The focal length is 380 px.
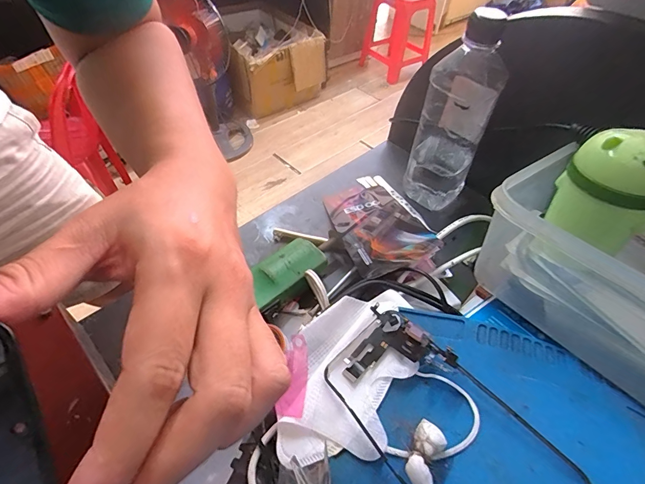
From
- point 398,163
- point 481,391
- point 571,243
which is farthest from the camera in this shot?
point 398,163

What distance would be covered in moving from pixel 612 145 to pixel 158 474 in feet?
0.903

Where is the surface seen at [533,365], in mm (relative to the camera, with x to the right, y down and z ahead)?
(135, 79, 241)

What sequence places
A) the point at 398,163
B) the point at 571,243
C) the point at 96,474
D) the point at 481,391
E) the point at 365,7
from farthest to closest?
the point at 365,7 > the point at 398,163 > the point at 481,391 > the point at 571,243 > the point at 96,474

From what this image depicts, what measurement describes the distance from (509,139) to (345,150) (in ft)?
5.079

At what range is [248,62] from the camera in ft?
5.737

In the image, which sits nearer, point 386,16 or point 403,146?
point 403,146

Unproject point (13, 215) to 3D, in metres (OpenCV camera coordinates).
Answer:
(-0.373, -0.033, 0.457)

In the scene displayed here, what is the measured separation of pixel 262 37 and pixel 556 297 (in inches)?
85.83

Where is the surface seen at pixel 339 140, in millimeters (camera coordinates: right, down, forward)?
(88, -521, 1914)

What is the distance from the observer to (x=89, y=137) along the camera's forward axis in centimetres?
125.3

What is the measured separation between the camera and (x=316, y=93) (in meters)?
2.121

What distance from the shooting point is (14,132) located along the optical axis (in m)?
0.448

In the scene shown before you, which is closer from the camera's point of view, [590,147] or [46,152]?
[590,147]

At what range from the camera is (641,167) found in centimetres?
20.7

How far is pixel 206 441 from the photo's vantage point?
132mm

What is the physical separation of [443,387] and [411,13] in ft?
8.369

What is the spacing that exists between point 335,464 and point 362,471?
0.018 metres

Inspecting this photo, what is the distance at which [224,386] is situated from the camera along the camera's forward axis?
135mm

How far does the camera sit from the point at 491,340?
0.842ft

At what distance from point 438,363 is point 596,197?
0.463ft

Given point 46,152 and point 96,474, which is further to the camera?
point 46,152

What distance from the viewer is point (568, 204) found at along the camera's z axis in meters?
0.254
